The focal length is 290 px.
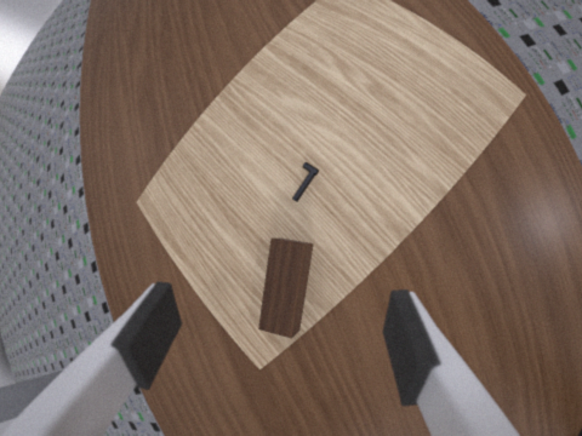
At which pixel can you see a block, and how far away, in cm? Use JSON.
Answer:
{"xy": [285, 286], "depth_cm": 27.0}

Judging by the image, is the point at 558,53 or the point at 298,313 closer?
the point at 298,313

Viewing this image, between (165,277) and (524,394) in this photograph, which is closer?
(524,394)

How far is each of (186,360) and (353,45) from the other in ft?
1.477

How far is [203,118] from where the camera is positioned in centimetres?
35.4

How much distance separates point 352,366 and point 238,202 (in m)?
0.219

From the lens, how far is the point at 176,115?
1.219ft

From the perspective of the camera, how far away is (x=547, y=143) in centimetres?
21.7

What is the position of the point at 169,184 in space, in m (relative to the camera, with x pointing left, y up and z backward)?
(0.163, 0.044, -0.364)

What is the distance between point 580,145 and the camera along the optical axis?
0.666m

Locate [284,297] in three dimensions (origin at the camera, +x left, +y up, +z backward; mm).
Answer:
(7, -76, -269)

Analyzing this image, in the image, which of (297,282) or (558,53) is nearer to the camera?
(297,282)

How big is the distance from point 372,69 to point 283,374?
1.174ft

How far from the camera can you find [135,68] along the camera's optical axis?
0.422 meters

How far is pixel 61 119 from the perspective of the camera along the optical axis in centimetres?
170.2

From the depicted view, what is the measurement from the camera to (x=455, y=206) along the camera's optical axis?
0.250m

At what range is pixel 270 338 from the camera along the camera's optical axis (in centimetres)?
30.2

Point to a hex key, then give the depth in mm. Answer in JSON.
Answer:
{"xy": [307, 181], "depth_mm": 294}

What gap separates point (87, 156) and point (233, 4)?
0.372m
